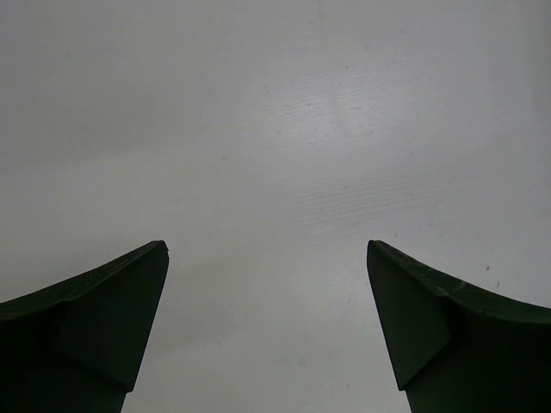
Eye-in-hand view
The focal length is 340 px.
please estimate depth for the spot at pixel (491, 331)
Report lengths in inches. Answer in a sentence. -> It's 2.5 inches away.
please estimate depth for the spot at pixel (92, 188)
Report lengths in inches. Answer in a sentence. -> It's 12.8 inches away.
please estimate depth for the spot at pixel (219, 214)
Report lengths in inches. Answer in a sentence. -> It's 13.6 inches away.
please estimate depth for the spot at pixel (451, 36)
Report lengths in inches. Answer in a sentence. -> It's 14.8 inches away.
